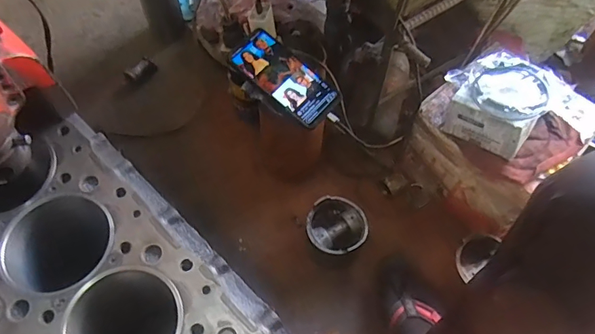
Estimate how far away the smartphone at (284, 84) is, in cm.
65.1
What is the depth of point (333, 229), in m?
0.681
